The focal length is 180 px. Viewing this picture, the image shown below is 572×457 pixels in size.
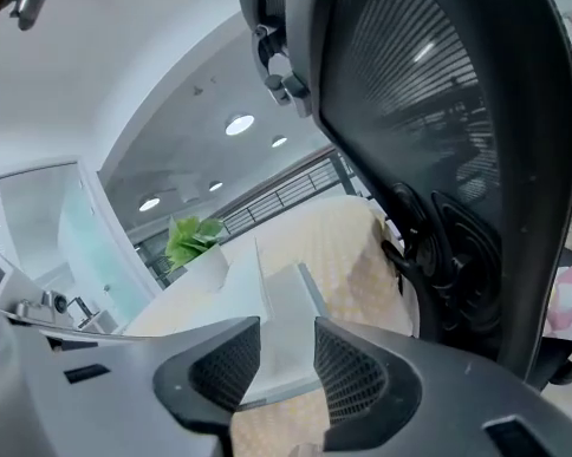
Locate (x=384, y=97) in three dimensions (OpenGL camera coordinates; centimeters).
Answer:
(8.9, 11.8, -12.8)

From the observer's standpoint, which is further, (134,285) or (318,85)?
(134,285)

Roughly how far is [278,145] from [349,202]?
5484mm

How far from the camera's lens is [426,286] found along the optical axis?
0.24 metres

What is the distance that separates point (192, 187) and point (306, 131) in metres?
3.83

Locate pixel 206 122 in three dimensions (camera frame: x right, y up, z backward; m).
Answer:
(-1.675, 2.255, -3.263)

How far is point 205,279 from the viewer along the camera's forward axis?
1.355 ft

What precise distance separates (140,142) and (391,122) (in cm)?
409.6

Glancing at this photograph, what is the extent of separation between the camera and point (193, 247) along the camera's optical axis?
0.39 metres

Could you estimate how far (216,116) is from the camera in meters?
3.27

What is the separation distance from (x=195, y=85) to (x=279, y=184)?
105.63 inches

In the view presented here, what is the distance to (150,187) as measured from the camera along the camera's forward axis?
3.85 m

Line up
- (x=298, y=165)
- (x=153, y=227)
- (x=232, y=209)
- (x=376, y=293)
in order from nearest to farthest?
1. (x=376, y=293)
2. (x=298, y=165)
3. (x=232, y=209)
4. (x=153, y=227)

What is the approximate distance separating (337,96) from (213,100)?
3733 millimetres

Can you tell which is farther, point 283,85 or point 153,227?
point 153,227

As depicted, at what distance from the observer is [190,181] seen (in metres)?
4.71

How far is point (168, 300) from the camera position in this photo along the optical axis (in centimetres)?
56.3

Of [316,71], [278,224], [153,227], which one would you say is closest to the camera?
[316,71]

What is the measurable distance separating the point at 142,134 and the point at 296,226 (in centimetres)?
367.5

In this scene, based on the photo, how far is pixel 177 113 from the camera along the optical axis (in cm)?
260.4

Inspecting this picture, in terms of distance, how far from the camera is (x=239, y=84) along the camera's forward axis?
273.2cm

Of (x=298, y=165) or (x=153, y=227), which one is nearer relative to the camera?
(x=298, y=165)

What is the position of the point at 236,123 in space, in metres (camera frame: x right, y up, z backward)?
(-0.776, 1.682, -2.558)
